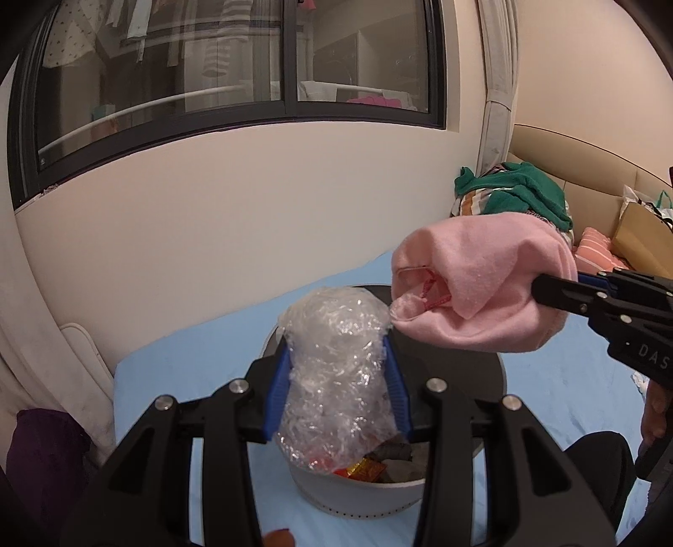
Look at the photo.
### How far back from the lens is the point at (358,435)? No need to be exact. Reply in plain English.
The distance from the camera to the point at (358,435) is 9 centimetres.

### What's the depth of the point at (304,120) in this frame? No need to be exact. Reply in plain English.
Seen from the camera, the point at (304,120) lies at a depth of 67 centimetres.

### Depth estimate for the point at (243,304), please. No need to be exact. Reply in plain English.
From the lens, the point at (243,304) is about 73 centimetres away.

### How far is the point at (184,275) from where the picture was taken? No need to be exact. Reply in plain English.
The z-distance from the camera to the point at (184,275) is 59 centimetres.

